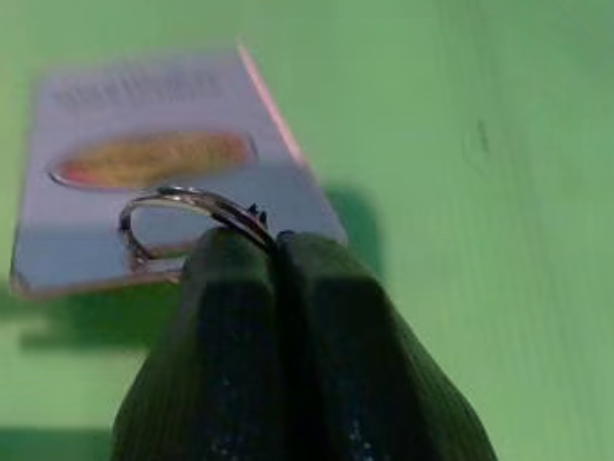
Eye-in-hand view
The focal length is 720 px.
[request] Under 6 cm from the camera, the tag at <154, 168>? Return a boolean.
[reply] false
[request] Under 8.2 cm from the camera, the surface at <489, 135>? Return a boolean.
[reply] false
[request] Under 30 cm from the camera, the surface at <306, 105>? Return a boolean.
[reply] true
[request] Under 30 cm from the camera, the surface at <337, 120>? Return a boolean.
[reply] true
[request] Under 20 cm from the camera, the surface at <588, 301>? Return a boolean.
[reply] true
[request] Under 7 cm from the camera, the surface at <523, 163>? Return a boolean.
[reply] false
